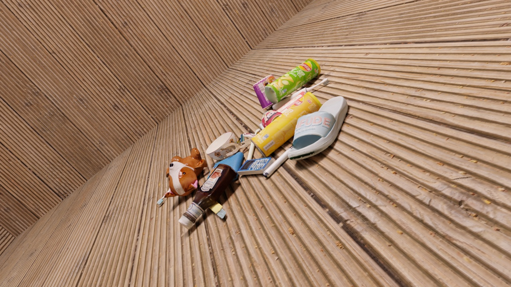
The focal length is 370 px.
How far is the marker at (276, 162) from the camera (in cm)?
93.1
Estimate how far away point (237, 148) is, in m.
1.158
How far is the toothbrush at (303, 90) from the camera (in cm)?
124.2
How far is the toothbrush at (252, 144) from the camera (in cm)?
114.4
